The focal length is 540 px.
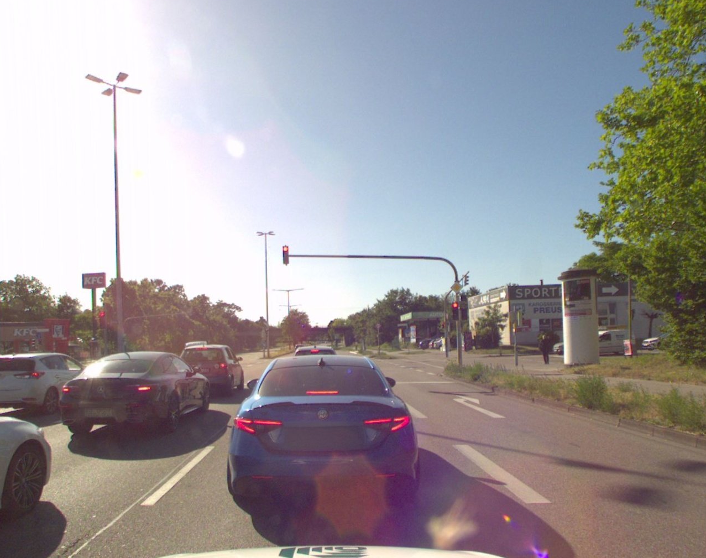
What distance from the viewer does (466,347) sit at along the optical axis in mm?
56013

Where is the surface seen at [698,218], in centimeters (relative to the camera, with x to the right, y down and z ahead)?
(919, -150, 1542)

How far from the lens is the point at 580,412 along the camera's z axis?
11.5 meters

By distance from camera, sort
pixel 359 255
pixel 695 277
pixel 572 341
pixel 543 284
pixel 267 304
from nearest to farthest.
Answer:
pixel 695 277 → pixel 572 341 → pixel 359 255 → pixel 543 284 → pixel 267 304

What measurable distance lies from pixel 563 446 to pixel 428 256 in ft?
58.7

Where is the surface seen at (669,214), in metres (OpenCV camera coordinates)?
(11.34, -2.17, 20.75)

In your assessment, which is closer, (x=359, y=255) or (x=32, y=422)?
(x=32, y=422)

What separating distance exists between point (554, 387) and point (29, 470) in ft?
37.7

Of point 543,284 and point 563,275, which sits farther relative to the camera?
point 543,284

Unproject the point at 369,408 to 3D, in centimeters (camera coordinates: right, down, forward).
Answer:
(12, 113, 464)

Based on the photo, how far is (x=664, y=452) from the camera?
295 inches

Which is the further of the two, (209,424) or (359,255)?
(359,255)

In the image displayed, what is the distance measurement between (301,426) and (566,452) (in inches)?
185

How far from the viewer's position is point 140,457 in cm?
706

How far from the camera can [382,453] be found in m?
4.49

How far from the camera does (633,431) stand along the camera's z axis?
30.5ft

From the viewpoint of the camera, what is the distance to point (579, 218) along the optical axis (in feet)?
87.8

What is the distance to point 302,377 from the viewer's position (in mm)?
4725

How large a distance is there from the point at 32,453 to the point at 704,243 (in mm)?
16247

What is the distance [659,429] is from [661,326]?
9919 millimetres

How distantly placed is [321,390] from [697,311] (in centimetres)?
1545

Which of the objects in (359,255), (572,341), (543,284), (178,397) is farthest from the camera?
(543,284)

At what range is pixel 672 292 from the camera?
54.3 ft
